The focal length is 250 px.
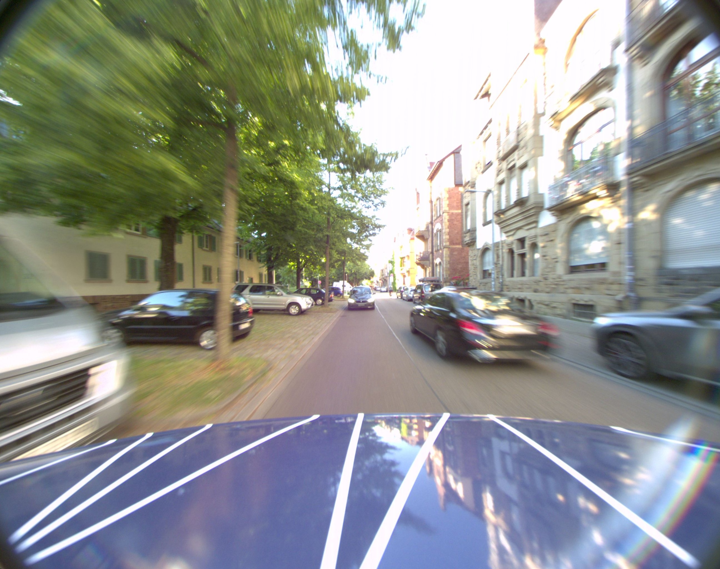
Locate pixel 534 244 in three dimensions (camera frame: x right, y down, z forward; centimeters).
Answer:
(819, -204, 1194)

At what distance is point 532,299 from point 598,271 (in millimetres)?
3318

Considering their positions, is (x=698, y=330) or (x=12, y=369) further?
(x=698, y=330)

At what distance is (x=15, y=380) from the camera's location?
1667mm

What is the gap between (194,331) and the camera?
5.82 m

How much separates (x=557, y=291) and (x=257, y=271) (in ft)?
99.2

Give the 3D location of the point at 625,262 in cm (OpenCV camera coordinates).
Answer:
(808, -74, 772)

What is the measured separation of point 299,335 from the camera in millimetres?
8614

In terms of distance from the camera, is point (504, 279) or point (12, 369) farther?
point (504, 279)

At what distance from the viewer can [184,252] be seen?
1894cm

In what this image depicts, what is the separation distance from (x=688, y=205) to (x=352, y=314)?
13.0m

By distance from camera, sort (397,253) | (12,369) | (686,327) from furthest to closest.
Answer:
(397,253) → (686,327) → (12,369)

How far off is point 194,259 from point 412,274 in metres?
41.3

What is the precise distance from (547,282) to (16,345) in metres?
14.1

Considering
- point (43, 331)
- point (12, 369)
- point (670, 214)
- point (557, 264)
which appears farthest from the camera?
point (557, 264)

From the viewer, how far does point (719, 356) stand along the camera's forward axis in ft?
9.41

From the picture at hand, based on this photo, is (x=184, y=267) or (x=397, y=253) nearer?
(x=184, y=267)

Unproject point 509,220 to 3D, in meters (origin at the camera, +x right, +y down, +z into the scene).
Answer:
(7.77, -3.51, 13.29)

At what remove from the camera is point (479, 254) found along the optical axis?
17.8 meters

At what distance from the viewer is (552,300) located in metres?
10.8

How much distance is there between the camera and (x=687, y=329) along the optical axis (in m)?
3.22

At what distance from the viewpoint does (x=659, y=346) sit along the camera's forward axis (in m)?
3.54

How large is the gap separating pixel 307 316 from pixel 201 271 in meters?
12.9
